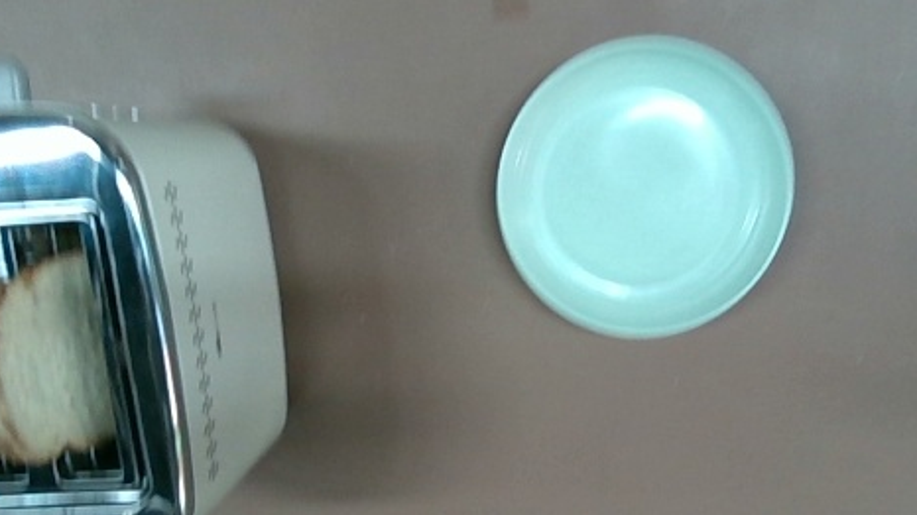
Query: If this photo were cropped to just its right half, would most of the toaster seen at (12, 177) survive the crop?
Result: no
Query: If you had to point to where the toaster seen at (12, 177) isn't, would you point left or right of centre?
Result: right
